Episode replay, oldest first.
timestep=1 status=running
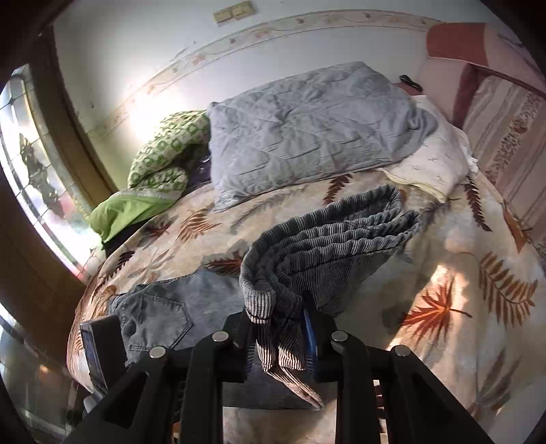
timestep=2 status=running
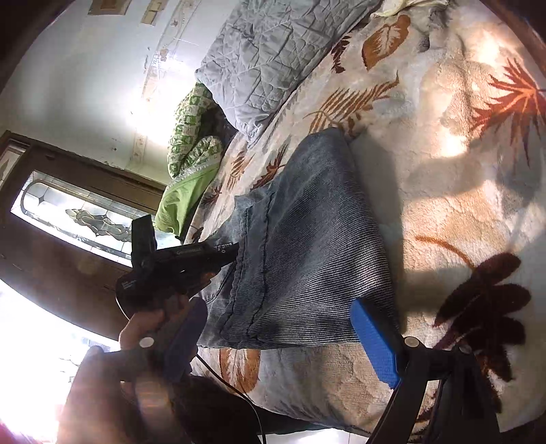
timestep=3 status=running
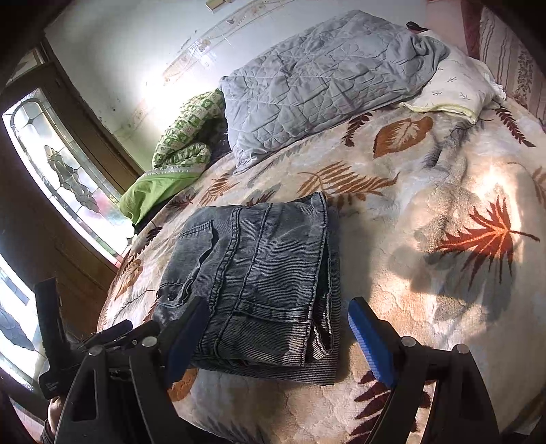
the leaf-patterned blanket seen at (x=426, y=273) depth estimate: 0.137 m
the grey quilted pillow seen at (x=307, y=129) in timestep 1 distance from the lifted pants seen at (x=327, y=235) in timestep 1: 0.436 m
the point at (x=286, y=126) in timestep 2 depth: 0.369 m
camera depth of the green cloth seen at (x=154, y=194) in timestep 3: 0.658 m
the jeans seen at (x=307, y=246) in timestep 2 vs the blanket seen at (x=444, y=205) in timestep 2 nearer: The blanket
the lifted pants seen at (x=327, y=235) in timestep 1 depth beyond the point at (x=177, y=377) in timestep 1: 0.068 m
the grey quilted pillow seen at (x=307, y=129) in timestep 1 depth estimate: 0.466 m
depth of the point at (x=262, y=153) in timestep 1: 0.501 m
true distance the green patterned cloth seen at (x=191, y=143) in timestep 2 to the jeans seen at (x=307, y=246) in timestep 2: 0.711 m
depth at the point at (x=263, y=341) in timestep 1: 0.105 m
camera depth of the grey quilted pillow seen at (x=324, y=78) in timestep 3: 0.358 m
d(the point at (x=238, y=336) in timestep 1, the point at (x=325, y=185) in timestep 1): 0.486 m
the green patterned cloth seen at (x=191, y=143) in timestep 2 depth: 0.671 m
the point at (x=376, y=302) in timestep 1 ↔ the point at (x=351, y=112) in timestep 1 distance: 0.440 m
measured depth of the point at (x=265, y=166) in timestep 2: 0.382 m
